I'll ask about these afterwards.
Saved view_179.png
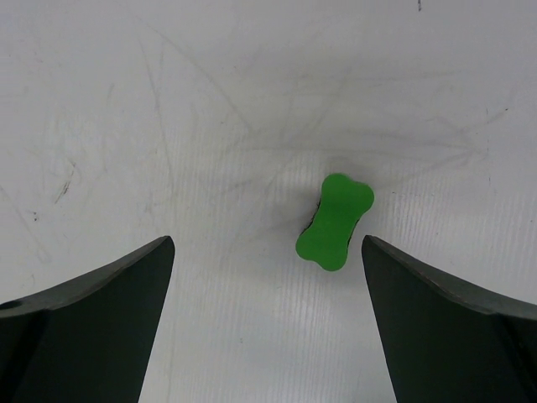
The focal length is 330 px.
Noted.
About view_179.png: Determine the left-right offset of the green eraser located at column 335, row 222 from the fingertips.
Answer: right by 0.052 m
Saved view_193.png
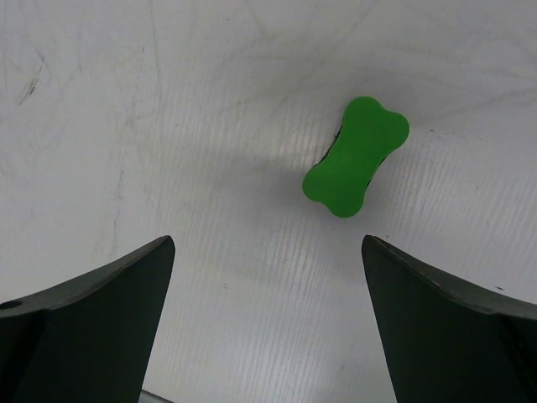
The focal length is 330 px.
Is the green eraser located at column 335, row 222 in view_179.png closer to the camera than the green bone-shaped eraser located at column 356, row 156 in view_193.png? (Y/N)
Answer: N
